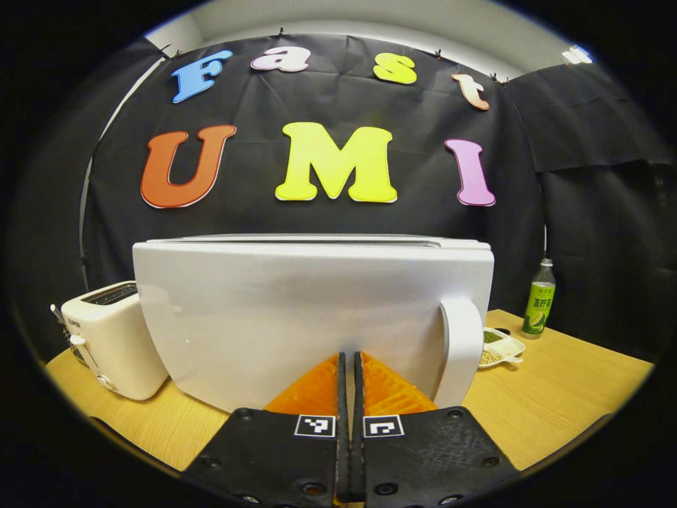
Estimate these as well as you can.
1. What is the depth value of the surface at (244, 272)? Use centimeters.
approx. 13.6 cm
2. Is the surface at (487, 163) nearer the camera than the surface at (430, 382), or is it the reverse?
the surface at (430, 382)
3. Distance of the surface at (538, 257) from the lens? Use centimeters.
approx. 67.1 cm
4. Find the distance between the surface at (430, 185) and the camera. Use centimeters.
approx. 61.3 cm
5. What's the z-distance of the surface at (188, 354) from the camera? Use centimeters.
approx. 15.2 cm
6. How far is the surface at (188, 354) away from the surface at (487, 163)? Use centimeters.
approx. 93.6 cm
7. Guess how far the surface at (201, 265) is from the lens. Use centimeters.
approx. 13.8 cm
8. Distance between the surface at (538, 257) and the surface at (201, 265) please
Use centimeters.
approx. 105.1 cm
